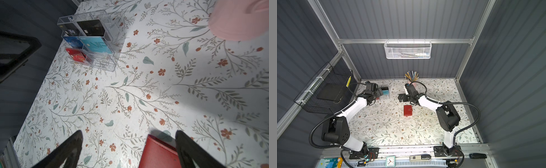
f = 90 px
Only counting the approach direction, the card holder located at (158, 154) is forward of the fingertip plane by 3.4 cm.
To grasp the card holder located at (158, 154), the jaws have to slide right.
